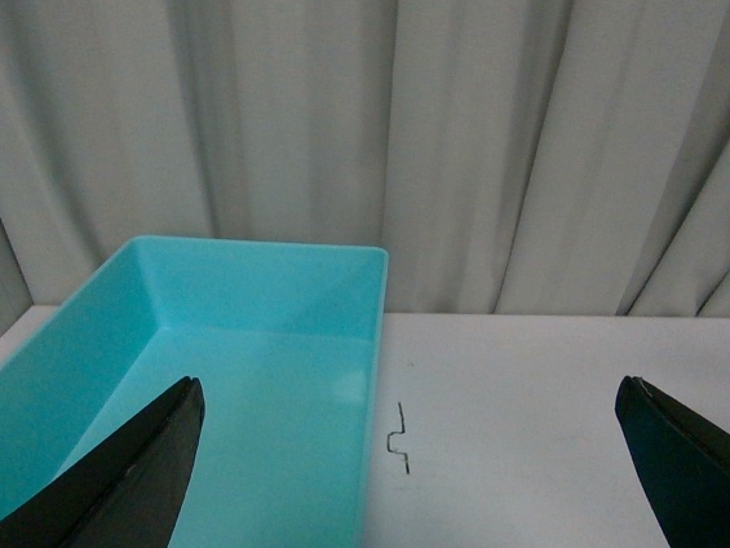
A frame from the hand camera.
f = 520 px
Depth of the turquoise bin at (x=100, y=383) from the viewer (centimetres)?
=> 42.4 cm
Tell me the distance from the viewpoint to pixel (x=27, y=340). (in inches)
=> 13.7 in
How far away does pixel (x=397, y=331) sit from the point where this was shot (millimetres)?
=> 525 mm
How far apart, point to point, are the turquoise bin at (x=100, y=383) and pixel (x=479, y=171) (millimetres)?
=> 375 mm
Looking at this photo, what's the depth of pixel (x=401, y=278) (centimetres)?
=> 52.8 cm
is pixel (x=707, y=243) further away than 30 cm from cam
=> Yes
